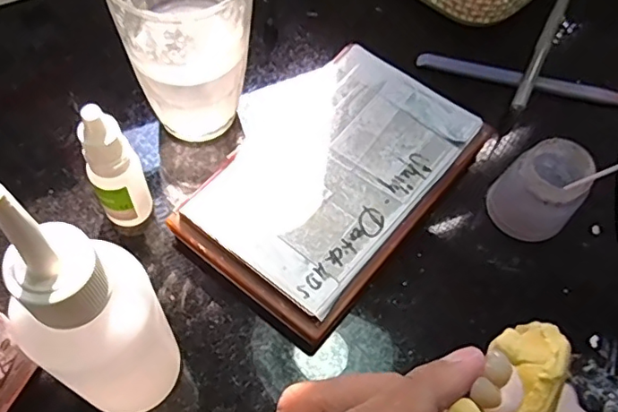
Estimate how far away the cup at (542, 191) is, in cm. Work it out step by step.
Endpoints: (582, 145), (503, 233)
Real size ~ 5.8 cm
Size in pixels = sqrt((582 - 503)**2 + (233 - 145)**2) = 118 px
Focal length ~ 550 px
Distance from the camera = focal length * real size / size in pixels = 550 * 5.8 / 118 = 27.0 cm
